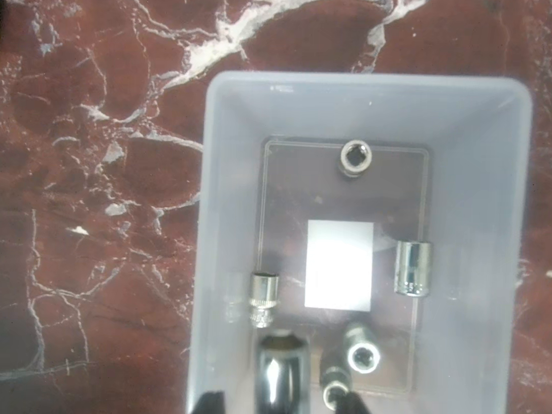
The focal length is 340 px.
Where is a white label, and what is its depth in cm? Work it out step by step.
Pixel: (340, 263)
Edges: (305, 264), (372, 267)
Span in pixels = sqrt((372 - 305)**2 + (267 - 264)**2) = 67 px
Physical span ~ 3.6 cm
Depth = focal length * physical span / span in pixels = 340 * 3.6 / 67 = 18.3 cm
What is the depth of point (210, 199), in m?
0.127
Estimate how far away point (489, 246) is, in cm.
12.2
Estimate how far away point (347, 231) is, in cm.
18.8
